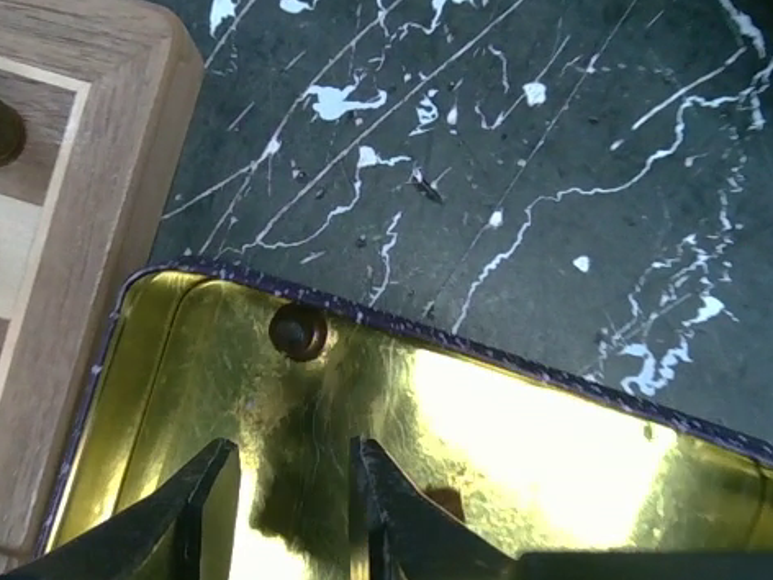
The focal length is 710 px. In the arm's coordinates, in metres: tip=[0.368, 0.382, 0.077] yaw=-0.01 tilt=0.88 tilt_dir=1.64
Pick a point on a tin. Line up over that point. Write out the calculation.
Tin: at (547, 446)
Spot straight below the gripper: (310, 435)
Error right in the picture ~ 0.065 m
Error up in the picture ~ -0.003 m
Picture right, in the arm's axes = (cos(yaw), sin(yaw)) = (cos(-0.01), sin(-0.01)) = (1.000, -0.010)
Picture up, in the arm's axes = (-sin(yaw), cos(yaw)) = (0.010, 1.000)
Move = error right * picture right + error up * picture up = 0.065 * (1.000, -0.010) + (-0.003) * (0.010, 1.000) = (0.065, -0.004) m
New position = tip + move = (0.368, 0.382) + (0.065, -0.004) = (0.433, 0.378) m
Distance to move = sqrt(0.065**2 + (-0.004)**2) = 0.065 m
Lined up to begin with (within 0.02 m)? 0.065 >= 0.02, so no
